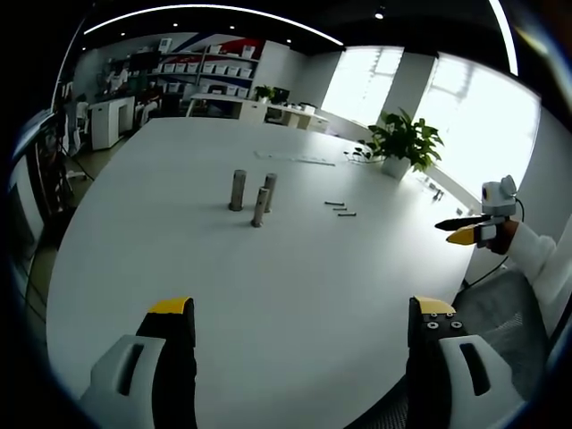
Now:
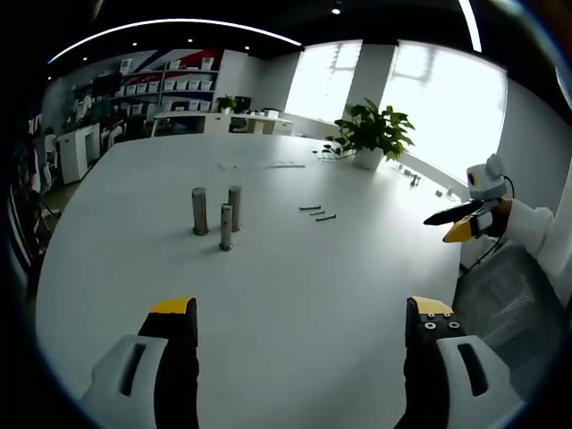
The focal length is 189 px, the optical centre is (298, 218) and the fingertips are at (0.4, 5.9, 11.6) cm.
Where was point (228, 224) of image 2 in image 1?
[262, 204]
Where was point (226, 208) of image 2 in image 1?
[263, 191]
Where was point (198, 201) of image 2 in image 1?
[238, 181]
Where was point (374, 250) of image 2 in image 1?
[386, 252]
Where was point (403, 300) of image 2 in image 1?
[405, 302]
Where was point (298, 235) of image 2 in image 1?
[321, 226]
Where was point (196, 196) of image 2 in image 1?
[237, 176]
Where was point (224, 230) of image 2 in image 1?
[258, 209]
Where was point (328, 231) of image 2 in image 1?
[348, 227]
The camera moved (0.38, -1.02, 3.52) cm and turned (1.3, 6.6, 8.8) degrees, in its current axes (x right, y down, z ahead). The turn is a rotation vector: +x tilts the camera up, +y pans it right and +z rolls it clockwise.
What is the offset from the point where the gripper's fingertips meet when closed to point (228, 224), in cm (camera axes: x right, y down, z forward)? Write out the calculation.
Match in image 1: (262, 204)
Lens distortion: too large to triangulate
Estimated depth ≈ 21.7 cm
Right of the camera ≈ -8.4 cm
Down from the camera ≈ 0.7 cm
From the fingertips = (right, down, depth) - fingertips = (-8.4, 0.7, 21.7) - (0.4, 5.9, 11.6) = (-8.8, -5.2, 10.1) cm
Between the fingers? no
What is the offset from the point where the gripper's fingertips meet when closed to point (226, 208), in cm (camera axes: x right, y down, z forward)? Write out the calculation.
Match in image 1: (263, 191)
Lens distortion: too large to triangulate
Estimated depth ≈ 20.6 cm
Right of the camera ≈ -8.3 cm
Down from the camera ≈ -1.1 cm
From the fingertips = (right, down, depth) - fingertips = (-8.3, -1.1, 20.6) - (0.4, 5.9, 11.6) = (-8.7, -7.0, 9.0) cm
Between the fingers? no
